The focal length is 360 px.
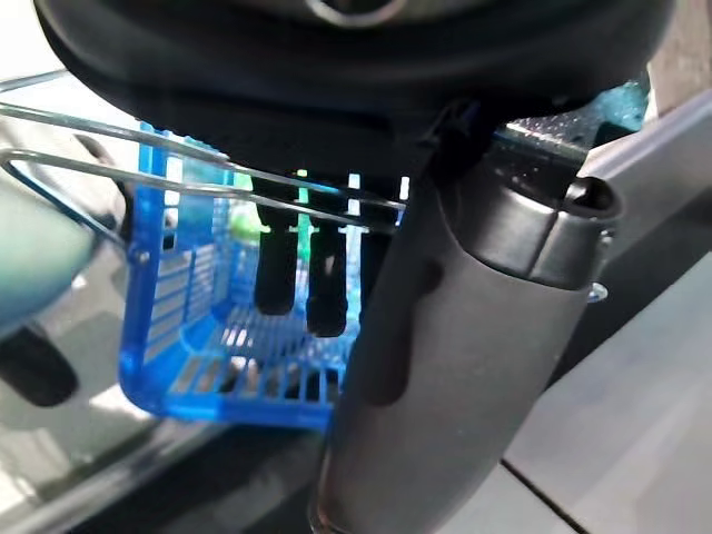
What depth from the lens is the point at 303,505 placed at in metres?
0.576

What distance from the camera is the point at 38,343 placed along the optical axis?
0.503 metres

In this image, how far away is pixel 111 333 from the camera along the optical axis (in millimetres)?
537

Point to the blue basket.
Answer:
[178,335]

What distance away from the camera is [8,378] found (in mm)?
495

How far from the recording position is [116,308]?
0.539m

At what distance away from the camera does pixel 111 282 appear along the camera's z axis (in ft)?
1.744

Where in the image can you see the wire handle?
(132, 178)
